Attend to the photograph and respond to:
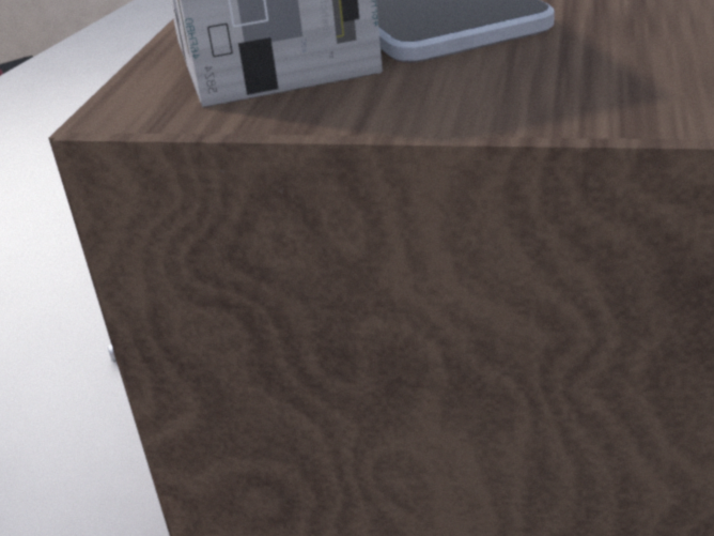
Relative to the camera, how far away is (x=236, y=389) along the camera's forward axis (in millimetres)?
374

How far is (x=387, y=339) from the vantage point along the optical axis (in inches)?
13.51

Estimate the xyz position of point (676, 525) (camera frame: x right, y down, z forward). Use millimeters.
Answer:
(124, 100, 365)

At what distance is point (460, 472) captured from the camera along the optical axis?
1.225 ft

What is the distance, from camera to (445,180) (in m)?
0.302

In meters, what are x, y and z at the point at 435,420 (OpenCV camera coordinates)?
(0.030, 0.058, 0.361)

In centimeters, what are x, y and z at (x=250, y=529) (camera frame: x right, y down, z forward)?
(-4.7, 11.6, 42.1)

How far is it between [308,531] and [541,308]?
160mm

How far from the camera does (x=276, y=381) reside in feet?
1.203

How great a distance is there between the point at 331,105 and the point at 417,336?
87 millimetres

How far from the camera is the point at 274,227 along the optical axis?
1.069 feet

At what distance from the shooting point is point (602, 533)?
376 millimetres

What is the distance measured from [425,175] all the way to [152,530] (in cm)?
34.3

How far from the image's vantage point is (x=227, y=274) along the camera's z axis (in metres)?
0.342

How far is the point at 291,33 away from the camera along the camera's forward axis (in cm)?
33.2
